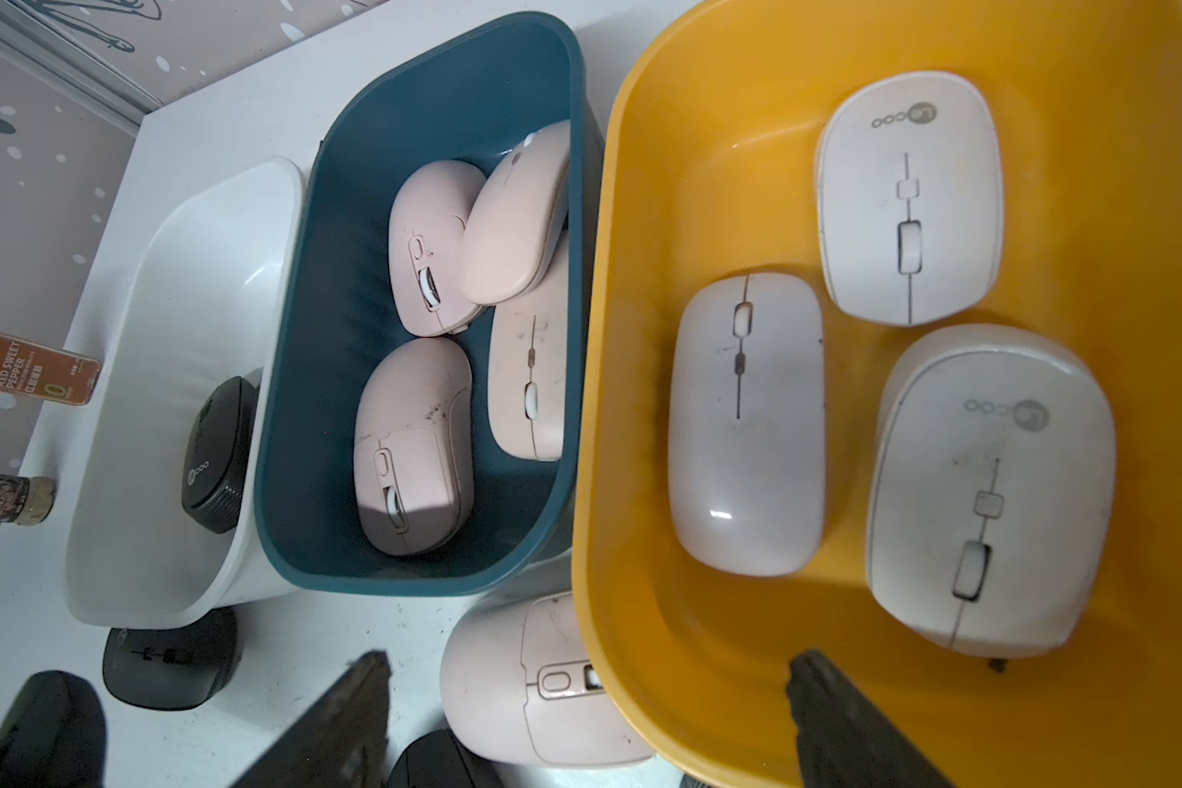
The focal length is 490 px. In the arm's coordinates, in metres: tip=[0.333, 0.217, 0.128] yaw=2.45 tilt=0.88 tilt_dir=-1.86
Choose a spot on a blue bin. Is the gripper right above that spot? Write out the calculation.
Blue bin: at (438, 57)
Where the gripper would land: (714, 627)
Gap right in the image ≈ -0.110 m
Gap up in the image ≈ 0.252 m
Image right, in the arm's axes = (cos(yaw), sin(yaw)) = (cos(2.45), sin(2.45)) = (-0.770, 0.638)
Image up, in the arm's axes = (-sin(yaw), cos(yaw)) = (-0.638, -0.770)
Move = gap right * image right + gap up * image up = -0.110 * (-0.770, 0.638) + 0.252 * (-0.638, -0.770) = (-0.076, -0.264) m
New position = tip + move = (0.333, 0.217) + (-0.076, -0.264) = (0.257, -0.047) m
Distance to move = sqrt((-0.076)^2 + (-0.264)^2) = 0.275 m
Lined up (within 0.02 m)? 0.275 >= 0.02, so no
